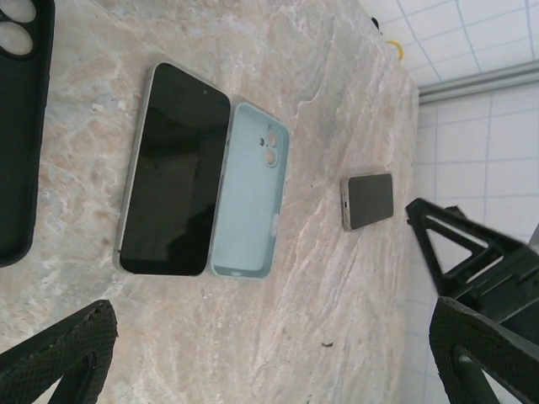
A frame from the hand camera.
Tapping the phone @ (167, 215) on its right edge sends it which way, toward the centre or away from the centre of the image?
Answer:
away from the centre
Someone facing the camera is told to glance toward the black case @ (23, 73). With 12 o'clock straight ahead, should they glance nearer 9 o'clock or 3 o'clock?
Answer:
3 o'clock
